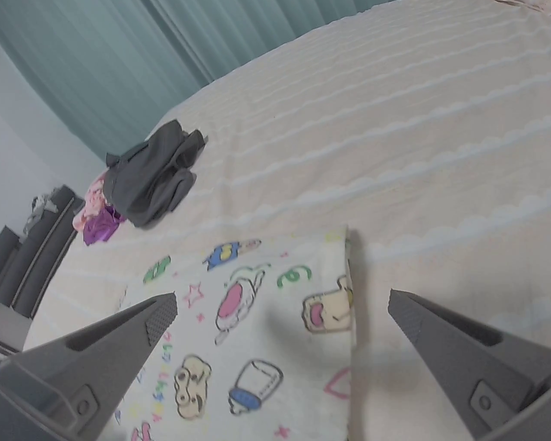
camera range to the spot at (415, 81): 10.1 inches
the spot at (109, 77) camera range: 48.8 inches
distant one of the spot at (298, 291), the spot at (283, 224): the spot at (283, 224)
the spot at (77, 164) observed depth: 66.0 inches
